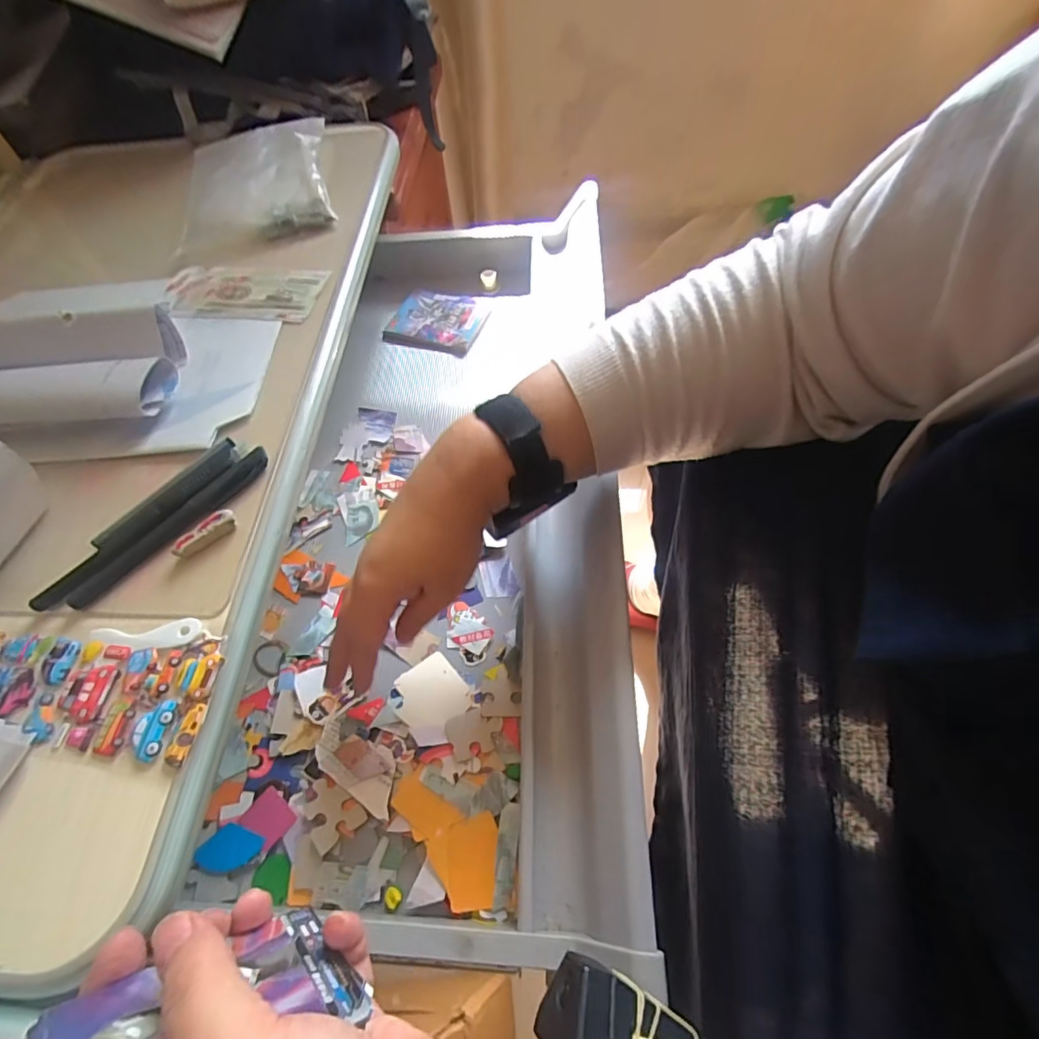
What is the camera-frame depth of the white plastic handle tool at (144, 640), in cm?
27.9
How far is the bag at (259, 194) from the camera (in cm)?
49.5
